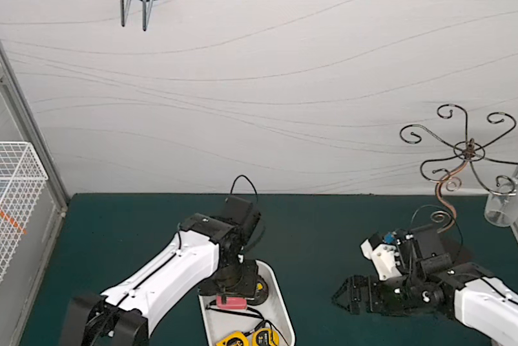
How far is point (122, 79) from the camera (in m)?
1.007
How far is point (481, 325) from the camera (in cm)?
60.1
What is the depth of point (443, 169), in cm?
82.7
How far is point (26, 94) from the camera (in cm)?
102.3
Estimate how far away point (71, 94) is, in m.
1.019
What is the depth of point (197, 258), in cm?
62.5
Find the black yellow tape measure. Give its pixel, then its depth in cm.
(265, 341), 94.1 cm
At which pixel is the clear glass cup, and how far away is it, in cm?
(509, 197), 92.2 cm
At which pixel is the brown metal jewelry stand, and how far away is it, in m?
(445, 167), 0.827 m
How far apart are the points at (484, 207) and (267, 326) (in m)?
0.507
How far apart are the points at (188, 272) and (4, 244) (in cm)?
29.3
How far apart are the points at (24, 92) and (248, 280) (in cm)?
65.0
